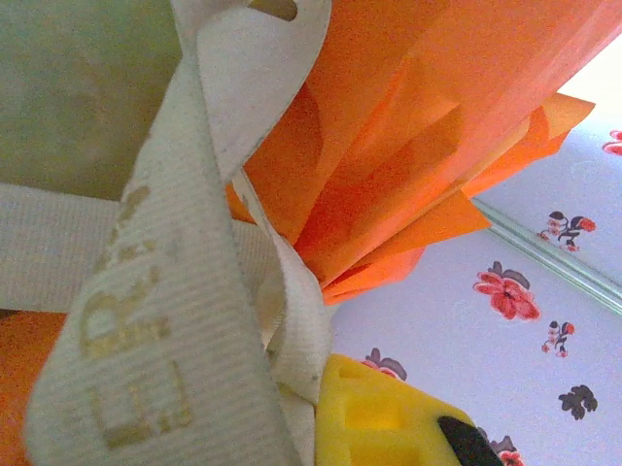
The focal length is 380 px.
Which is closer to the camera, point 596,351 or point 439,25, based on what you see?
point 439,25

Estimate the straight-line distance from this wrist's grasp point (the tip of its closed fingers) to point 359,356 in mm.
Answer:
601

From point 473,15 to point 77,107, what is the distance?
0.296ft

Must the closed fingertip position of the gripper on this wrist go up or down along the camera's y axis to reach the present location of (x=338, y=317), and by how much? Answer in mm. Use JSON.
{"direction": "down", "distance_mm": 124}

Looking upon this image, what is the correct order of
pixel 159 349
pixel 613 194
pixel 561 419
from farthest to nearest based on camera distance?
pixel 561 419
pixel 613 194
pixel 159 349

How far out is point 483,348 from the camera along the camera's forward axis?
25.59 inches

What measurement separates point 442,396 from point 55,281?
2.200ft

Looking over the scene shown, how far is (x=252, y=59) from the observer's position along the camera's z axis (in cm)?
7.1

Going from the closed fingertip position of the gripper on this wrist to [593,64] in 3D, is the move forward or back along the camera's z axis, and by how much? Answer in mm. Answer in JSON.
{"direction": "forward", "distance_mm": 307}

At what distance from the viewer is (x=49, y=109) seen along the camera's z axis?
8.2 cm

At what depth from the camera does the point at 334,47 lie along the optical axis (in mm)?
87

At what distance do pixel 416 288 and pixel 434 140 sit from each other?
639 mm

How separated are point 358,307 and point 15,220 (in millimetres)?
654

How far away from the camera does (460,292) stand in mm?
686

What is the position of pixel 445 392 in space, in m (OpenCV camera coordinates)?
(0.224, 0.266, 0.631)

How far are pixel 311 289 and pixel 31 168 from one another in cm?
7.0

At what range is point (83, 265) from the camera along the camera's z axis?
73mm

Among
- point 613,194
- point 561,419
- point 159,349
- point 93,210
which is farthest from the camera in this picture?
point 561,419

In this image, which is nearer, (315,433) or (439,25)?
(315,433)

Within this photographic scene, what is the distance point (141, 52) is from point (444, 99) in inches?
2.86

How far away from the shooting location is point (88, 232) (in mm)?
73

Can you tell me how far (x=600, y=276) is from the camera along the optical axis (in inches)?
25.57

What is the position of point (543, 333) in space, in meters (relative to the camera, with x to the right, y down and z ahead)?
(0.399, 0.173, 0.649)

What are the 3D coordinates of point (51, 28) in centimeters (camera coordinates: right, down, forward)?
(-5.0, -4.0, 7.4)

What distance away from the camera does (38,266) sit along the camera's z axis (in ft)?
0.231

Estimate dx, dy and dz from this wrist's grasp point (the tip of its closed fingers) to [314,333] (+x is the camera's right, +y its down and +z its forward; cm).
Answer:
(0.0, -1.1, -2.3)

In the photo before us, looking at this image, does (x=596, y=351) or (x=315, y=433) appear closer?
(x=315, y=433)
